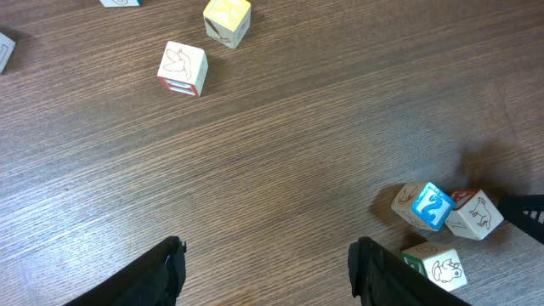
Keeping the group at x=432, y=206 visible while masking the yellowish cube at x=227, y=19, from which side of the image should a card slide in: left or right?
left
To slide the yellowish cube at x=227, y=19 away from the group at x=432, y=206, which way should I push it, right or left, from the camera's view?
left
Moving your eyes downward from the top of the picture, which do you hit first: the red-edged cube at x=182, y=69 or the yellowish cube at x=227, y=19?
the yellowish cube
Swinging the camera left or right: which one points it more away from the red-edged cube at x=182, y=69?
right
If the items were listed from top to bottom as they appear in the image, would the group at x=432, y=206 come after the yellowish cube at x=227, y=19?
yes
